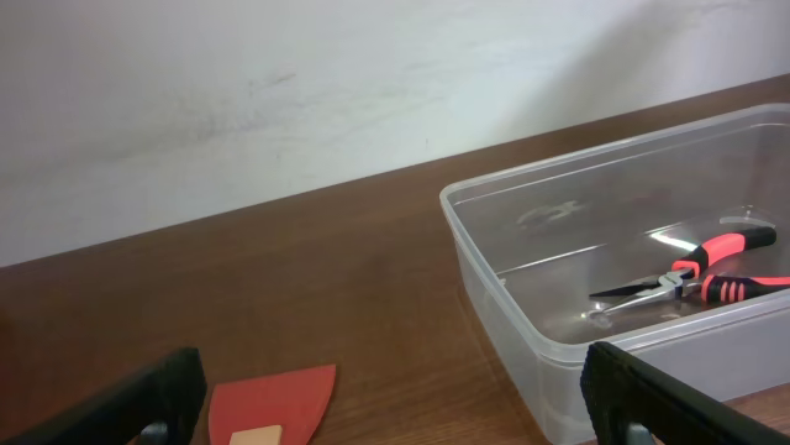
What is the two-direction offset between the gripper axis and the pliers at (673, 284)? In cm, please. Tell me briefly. Shift 21.6 centimeters to the right and 10.7 centimeters down.
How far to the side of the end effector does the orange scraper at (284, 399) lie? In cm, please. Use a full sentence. The horizontal offset in the image from the tool tip to the orange scraper at (284, 399) is 8.1 centimeters to the left.
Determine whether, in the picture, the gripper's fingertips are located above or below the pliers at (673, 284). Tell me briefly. In the picture, the gripper's fingertips are below the pliers at (673, 284).
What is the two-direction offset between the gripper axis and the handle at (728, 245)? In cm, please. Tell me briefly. Shift 27.3 centimeters to the right and 8.7 centimeters down.
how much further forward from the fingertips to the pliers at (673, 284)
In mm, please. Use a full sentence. The approach depth from the fingertips to the pliers at (673, 284) is about 187 millimeters.
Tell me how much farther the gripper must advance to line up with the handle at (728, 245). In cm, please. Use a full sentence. In the pointing direction, the distance still to close between the jaws and the handle at (728, 245) is 21.5 centimeters.
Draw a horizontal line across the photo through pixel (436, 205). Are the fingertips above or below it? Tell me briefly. In the photo, the fingertips are below pixel (436, 205).
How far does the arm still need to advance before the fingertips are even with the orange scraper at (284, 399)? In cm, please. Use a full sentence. Depth-wise, along the approach, the orange scraper at (284, 399) lies in front of the fingers by 13.4 centimeters.
